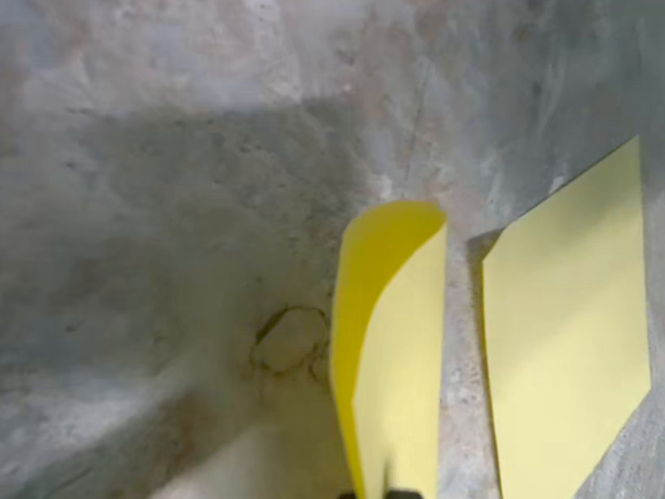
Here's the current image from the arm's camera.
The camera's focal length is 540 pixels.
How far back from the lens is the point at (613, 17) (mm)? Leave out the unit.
187
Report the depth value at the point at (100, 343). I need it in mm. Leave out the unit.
96
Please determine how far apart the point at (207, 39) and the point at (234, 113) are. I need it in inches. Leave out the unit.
0.5
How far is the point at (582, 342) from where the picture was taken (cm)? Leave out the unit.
20.5
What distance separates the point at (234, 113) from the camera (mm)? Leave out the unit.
104
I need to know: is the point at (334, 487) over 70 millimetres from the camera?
Yes.
